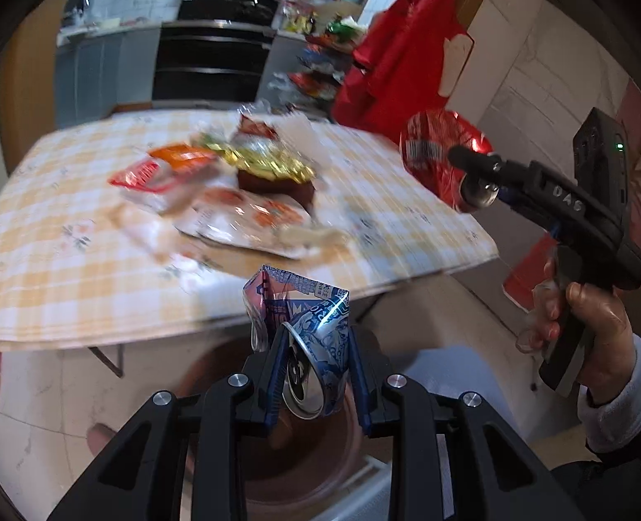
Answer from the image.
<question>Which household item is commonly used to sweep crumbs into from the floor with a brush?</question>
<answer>A dustpan</answer>
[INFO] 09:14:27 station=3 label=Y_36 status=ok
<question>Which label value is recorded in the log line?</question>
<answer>The recorded label value is Y_36.</answer>
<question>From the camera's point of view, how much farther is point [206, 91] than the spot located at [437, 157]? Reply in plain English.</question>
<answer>By about 1396 mm.</answer>
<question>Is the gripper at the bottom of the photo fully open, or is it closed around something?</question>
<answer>Closed around something</answer>
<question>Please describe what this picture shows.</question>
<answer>A black gripper holds a crushed can above a brown bin, in front of a table with a checked cloth and food packets, while a hand at the right grips a second black device.</answer>
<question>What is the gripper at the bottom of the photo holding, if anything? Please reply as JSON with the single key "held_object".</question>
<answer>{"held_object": "crushed can"}</answer>
